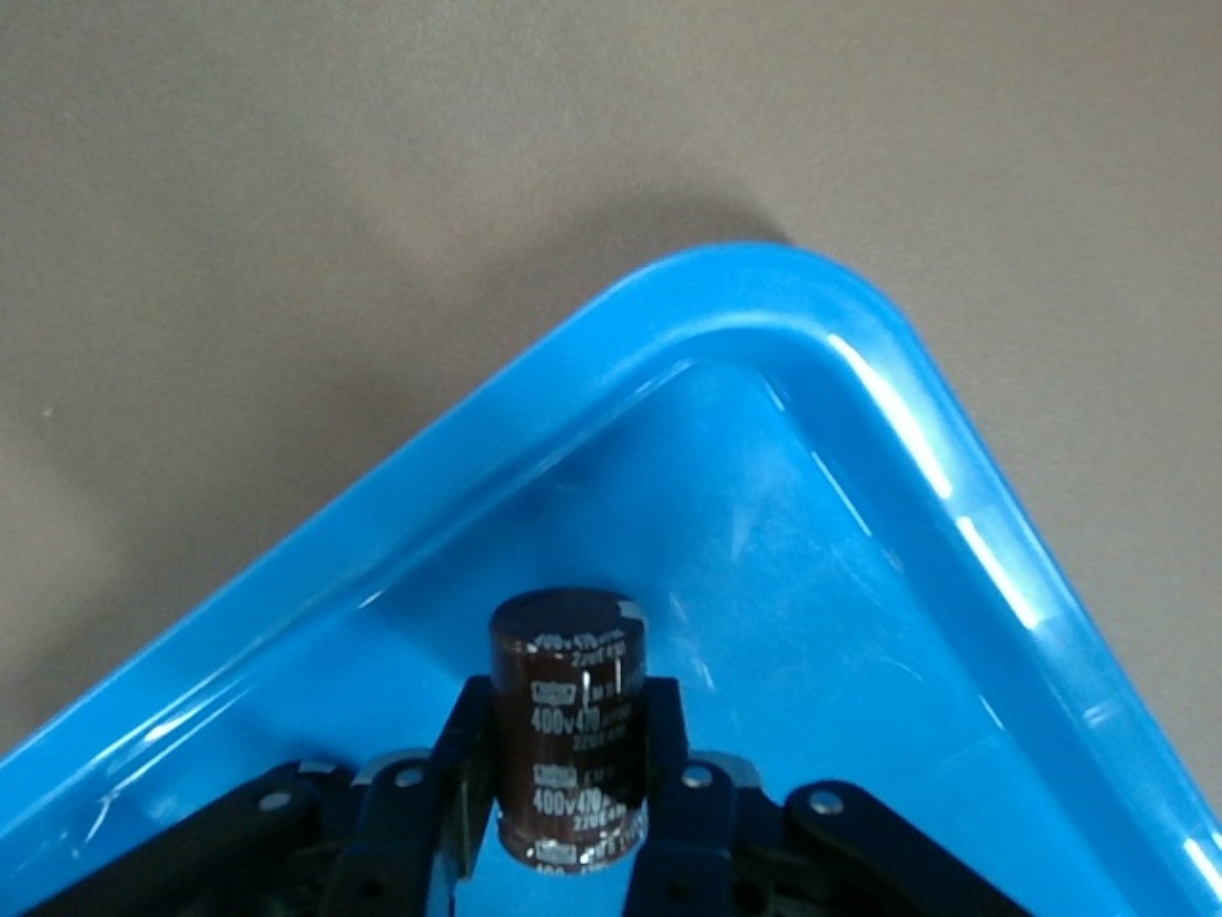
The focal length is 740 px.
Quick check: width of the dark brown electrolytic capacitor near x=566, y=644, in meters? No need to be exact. about 0.03 meters
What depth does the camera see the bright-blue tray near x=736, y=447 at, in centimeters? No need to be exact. about 16 centimeters
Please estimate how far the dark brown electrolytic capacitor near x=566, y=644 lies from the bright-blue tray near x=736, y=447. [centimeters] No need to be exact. about 6 centimeters
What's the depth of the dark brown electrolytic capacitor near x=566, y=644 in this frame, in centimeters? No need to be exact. about 13 centimeters
